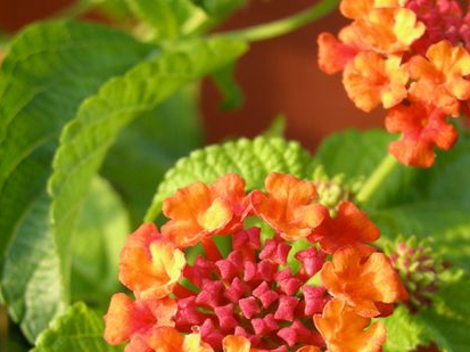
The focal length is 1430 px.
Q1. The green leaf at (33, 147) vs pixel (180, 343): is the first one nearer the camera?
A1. no

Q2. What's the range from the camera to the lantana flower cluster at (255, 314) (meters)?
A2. 0.176 m

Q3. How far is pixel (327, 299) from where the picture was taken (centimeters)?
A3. 17.6 cm

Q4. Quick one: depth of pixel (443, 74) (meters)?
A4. 0.182 m

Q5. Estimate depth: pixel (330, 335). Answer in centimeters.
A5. 17.1 cm

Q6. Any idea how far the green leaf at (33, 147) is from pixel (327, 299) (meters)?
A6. 0.054 m

